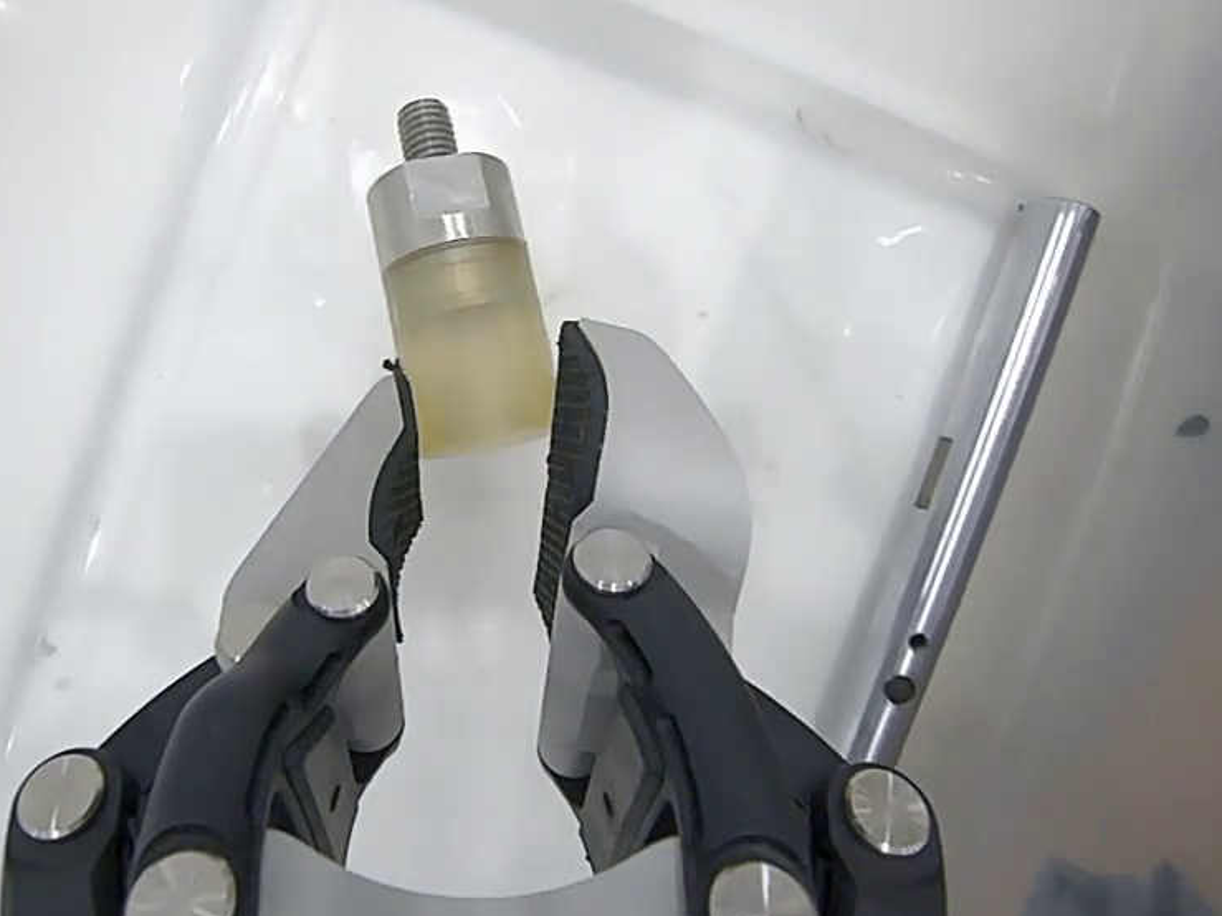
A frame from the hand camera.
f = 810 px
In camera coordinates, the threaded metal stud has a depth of 4.7 in.
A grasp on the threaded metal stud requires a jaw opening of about 0.9 in.
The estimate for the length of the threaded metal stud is 2.3 in.
